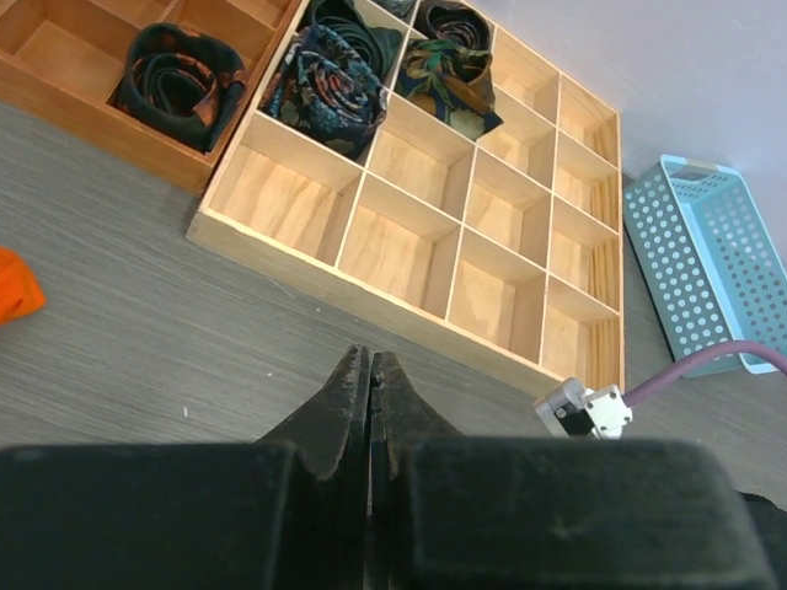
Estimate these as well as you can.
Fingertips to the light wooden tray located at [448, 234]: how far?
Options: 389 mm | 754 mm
389 mm
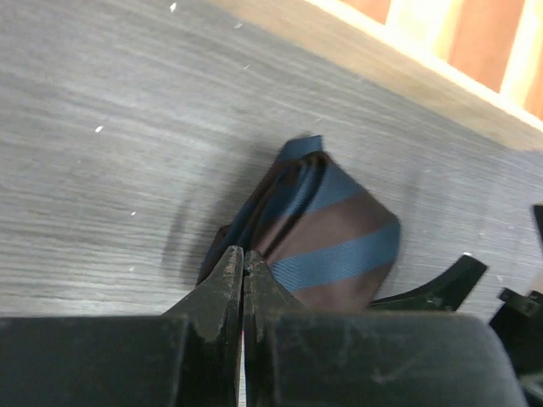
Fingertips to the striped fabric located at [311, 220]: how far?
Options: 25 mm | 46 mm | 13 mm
46 mm
